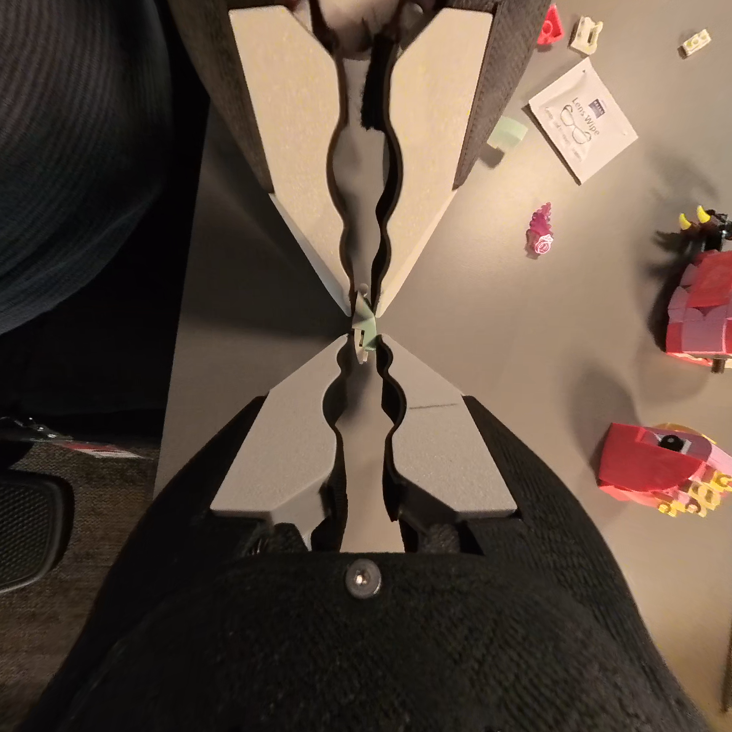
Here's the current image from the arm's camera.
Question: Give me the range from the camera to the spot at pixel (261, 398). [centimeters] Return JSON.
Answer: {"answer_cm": 9.5}

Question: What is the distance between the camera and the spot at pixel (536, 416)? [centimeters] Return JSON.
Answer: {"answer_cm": 17.0}

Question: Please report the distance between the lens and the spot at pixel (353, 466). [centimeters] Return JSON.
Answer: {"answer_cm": 15.4}

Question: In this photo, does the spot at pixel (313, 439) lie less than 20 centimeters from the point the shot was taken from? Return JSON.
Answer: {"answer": true}

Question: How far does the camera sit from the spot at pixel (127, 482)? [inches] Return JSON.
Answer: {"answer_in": 29.1}

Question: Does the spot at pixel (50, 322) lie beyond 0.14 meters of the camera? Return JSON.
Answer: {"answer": true}

